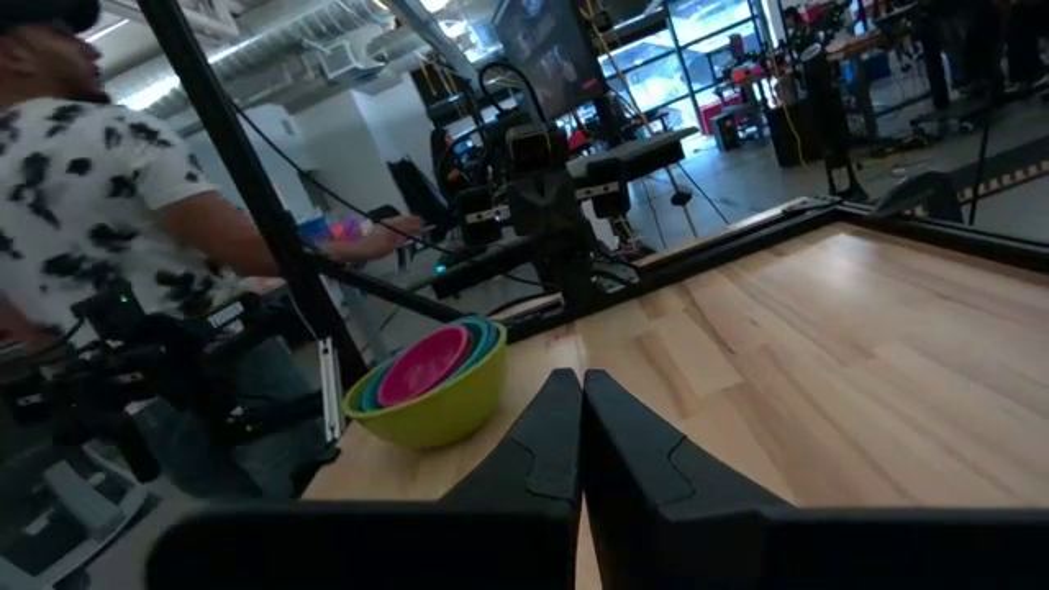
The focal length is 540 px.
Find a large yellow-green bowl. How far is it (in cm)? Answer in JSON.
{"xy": [440, 412], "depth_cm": 50.3}
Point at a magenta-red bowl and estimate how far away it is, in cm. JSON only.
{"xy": [422, 361], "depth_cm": 59.0}
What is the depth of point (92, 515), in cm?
165.2
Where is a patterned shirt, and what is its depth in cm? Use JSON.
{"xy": [99, 182], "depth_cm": 82.5}
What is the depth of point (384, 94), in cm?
499.9
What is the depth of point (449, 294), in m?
1.100
